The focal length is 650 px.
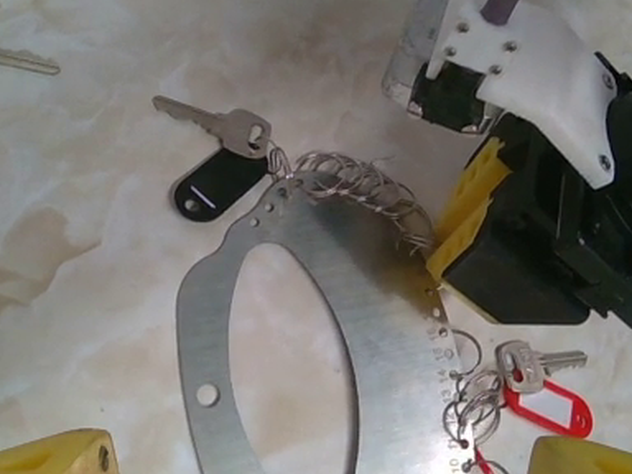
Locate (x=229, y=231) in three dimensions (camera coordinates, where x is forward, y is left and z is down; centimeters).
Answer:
(27.6, 3.7, -0.2)

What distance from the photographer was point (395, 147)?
32.0cm

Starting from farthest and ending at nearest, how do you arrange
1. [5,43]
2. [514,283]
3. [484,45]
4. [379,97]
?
[379,97]
[5,43]
[514,283]
[484,45]

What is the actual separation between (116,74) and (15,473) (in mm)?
229

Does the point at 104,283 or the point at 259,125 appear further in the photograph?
the point at 259,125

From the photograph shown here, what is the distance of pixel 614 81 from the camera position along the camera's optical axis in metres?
0.24

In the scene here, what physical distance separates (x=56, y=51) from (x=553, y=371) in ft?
0.89

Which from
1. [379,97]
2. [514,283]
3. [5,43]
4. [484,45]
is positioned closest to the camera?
[484,45]

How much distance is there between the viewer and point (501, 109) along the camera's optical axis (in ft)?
0.67

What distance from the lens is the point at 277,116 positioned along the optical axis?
0.989 feet

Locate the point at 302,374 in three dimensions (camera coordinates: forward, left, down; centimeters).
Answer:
(26.9, 0.6, 5.7)

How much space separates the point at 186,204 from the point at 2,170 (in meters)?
0.07

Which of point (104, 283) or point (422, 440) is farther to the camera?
point (422, 440)

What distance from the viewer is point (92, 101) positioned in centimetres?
27.1

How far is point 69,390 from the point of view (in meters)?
0.24

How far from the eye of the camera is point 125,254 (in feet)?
0.84

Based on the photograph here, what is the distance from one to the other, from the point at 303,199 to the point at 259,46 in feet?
0.26

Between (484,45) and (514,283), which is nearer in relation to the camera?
(484,45)

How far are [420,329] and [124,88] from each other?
0.17 meters

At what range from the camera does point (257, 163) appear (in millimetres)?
289

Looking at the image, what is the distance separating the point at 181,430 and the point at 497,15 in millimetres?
183

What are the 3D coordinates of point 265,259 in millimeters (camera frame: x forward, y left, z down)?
(279, 21, 9)

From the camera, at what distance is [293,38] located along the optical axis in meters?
0.32
